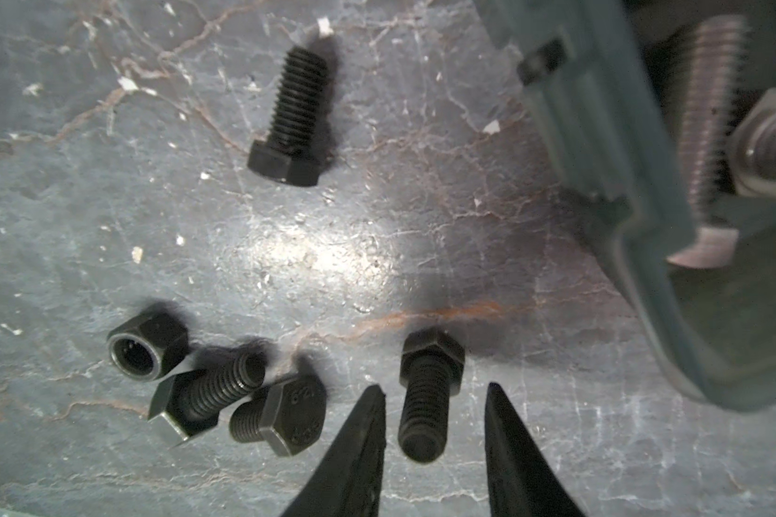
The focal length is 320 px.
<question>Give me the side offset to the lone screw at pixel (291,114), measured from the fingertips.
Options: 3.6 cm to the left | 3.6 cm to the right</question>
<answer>3.6 cm to the left</answer>
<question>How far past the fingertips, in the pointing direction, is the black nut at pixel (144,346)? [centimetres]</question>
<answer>2.0 cm</answer>
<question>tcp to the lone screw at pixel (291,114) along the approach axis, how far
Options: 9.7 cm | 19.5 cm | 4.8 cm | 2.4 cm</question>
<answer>2.4 cm</answer>
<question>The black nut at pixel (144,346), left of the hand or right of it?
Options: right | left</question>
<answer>left</answer>
